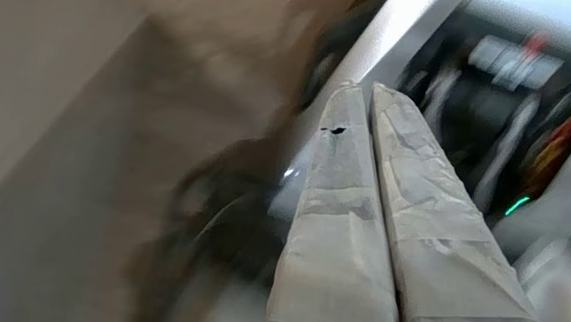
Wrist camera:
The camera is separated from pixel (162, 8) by 41.2 in.
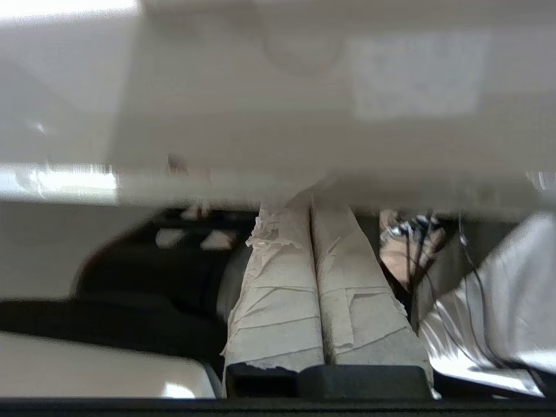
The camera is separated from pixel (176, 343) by 11.0 in.
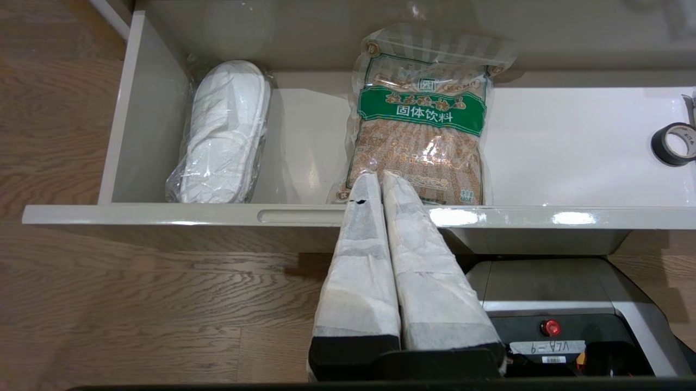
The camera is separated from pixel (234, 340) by 34.0 in.
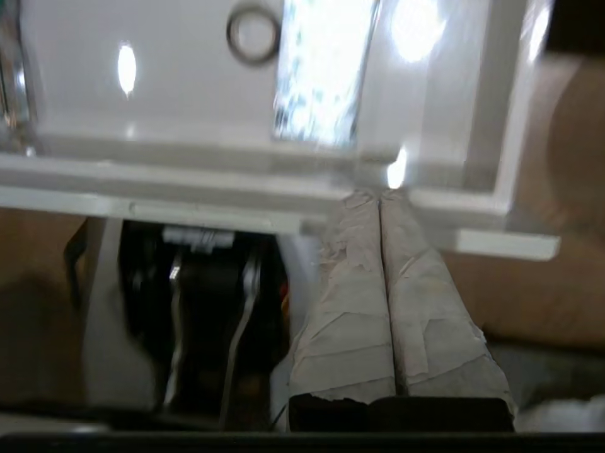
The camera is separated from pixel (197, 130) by 20.9 in.
